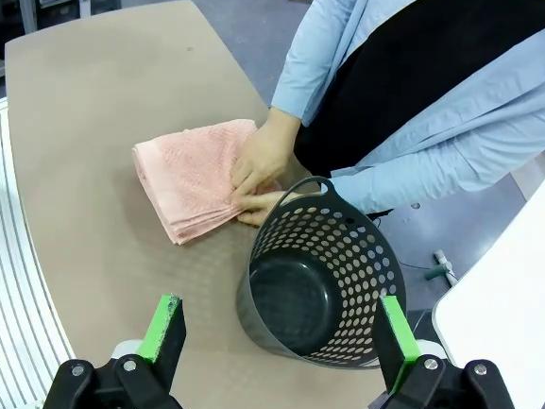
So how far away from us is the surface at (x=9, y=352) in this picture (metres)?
Roughly 0.52 m from the viewpoint.
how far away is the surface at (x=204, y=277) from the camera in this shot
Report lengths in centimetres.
It's roughly 59 cm from the lens.
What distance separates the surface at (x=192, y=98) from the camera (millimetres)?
About 759 mm.
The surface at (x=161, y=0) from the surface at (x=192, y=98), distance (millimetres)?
2043 mm
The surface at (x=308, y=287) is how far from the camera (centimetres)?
The depth is 64 cm.
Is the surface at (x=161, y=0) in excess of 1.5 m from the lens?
Yes.
